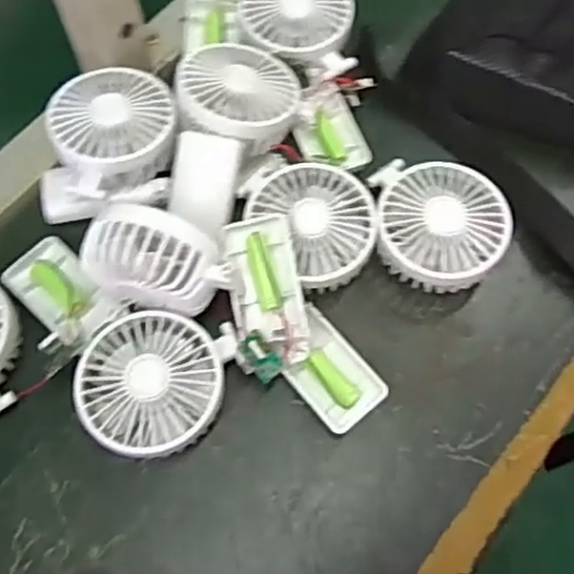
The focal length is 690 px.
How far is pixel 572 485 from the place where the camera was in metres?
1.107

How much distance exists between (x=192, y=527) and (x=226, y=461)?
1.75 inches

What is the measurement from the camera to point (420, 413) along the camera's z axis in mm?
451

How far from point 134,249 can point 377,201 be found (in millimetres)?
168

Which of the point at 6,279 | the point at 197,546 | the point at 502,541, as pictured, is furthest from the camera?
the point at 502,541

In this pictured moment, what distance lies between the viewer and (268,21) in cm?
52.4

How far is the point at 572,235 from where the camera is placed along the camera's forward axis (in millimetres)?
475

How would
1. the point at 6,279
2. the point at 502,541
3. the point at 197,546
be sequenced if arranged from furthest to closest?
the point at 502,541 → the point at 6,279 → the point at 197,546

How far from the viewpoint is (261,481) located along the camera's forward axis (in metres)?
0.440

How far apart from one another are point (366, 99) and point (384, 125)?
1.05 inches

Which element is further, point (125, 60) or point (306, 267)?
point (125, 60)

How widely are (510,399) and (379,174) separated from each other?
0.178 metres

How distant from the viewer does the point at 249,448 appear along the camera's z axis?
0.447 metres

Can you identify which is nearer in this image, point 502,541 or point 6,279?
point 6,279

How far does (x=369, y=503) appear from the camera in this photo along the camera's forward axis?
0.431m

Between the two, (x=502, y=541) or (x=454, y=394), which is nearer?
(x=454, y=394)

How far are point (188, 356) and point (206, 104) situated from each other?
0.172 metres

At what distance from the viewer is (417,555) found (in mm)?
421

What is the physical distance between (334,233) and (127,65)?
209mm

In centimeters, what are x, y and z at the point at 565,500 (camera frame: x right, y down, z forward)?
(44.0, 33.5, 109.5)

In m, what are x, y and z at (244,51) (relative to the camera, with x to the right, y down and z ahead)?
(-0.032, -0.176, 0.505)

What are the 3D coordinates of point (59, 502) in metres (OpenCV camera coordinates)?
(-0.142, 0.134, 0.433)

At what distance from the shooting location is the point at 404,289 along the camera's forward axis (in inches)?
18.90
